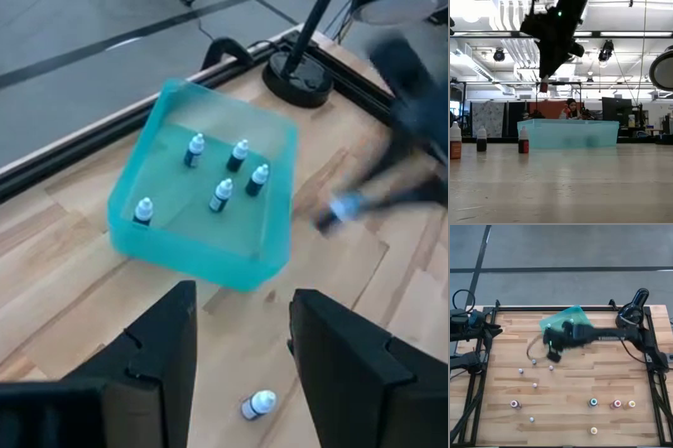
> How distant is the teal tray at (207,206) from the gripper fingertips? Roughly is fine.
~35 cm
